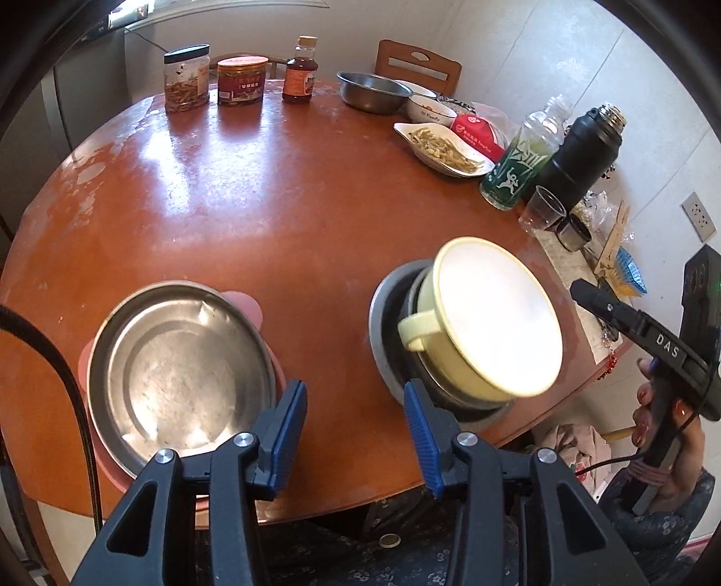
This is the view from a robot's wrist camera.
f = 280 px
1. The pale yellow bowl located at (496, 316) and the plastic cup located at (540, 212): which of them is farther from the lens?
the plastic cup
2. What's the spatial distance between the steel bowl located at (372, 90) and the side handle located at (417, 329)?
51.1 centimeters
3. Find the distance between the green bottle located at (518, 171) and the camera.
32.9 centimeters
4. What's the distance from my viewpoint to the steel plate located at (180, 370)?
15.7 centimeters
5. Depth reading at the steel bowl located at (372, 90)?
40.3 centimeters
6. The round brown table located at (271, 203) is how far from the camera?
27.8 centimeters
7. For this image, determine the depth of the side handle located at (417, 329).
14.1 centimeters
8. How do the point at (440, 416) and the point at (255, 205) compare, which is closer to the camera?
the point at (440, 416)
